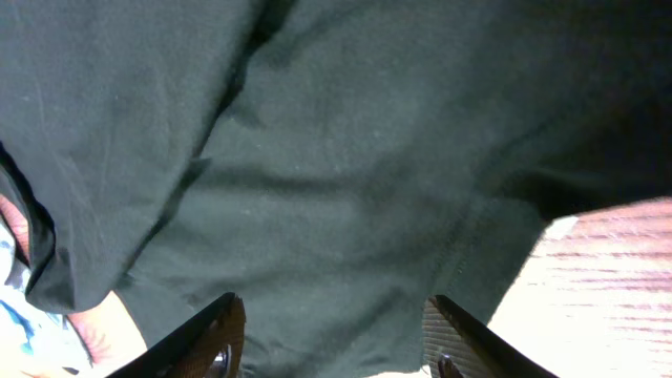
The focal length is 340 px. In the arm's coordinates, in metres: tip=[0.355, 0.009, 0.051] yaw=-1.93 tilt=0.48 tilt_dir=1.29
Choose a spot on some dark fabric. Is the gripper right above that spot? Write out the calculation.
Dark fabric: pixel (316, 155)
Where the gripper would land: (402, 212)
Error right in the image ≈ -0.042 m
Error up in the image ≈ 0.017 m
Image right, in the arm's axes = (cos(yaw), sin(yaw)) = (cos(-1.93), sin(-1.93)) = (-0.352, -0.936)
Image up, in the arm's axes = (-sin(yaw), cos(yaw)) = (0.936, -0.352)
Move = error right · image right + error up · image up = -0.042 · (-0.352, -0.936) + 0.017 · (0.936, -0.352) = (0.031, 0.033) m
Goal = tip + move = (0.355, 0.009) + (0.031, 0.033) = (0.386, 0.042) m
Distance to move = √(0.031² + 0.033²) = 0.045 m
Lined up (within 0.02 m)? 0.045 ≥ 0.02, so no
